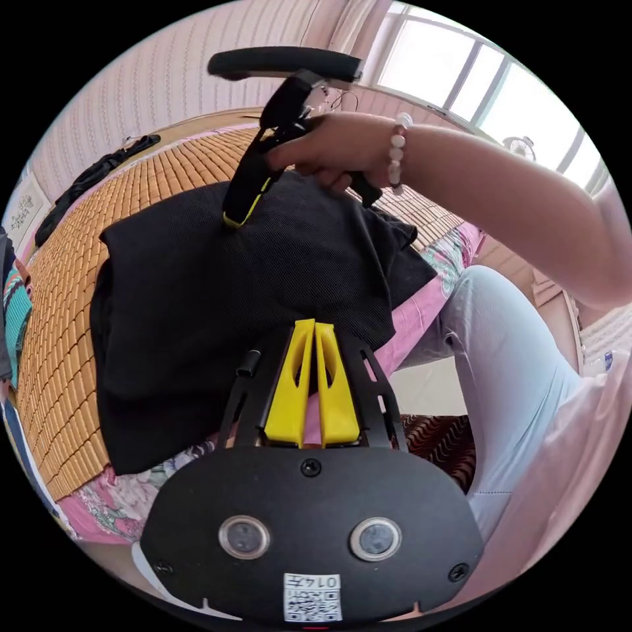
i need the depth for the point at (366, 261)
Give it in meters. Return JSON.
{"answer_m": 0.206}
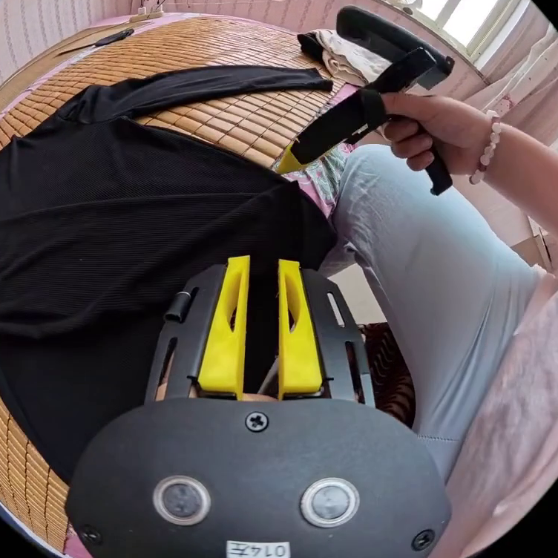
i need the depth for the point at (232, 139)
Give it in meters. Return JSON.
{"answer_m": 0.226}
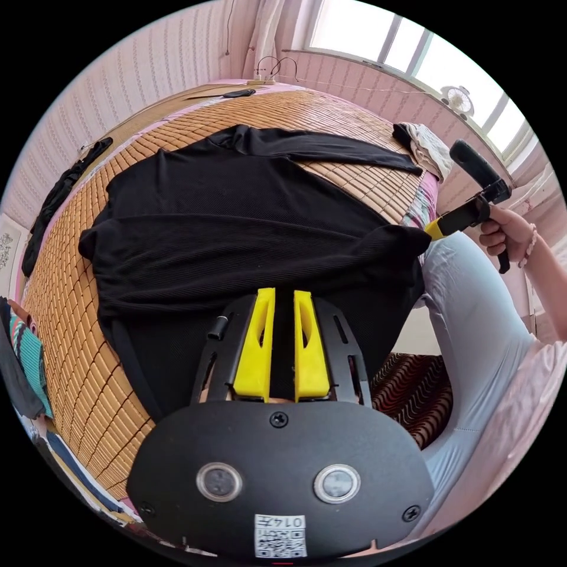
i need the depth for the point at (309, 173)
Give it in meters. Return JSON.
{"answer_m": 0.228}
